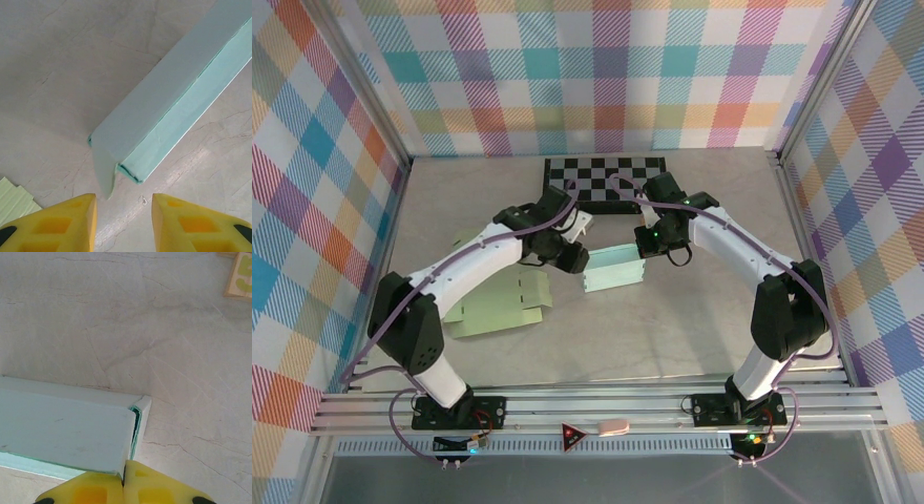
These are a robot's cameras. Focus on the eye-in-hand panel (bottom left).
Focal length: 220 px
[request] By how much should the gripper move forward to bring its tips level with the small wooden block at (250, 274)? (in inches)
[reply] ~4.6 in
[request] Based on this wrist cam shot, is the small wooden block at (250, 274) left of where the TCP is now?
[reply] No
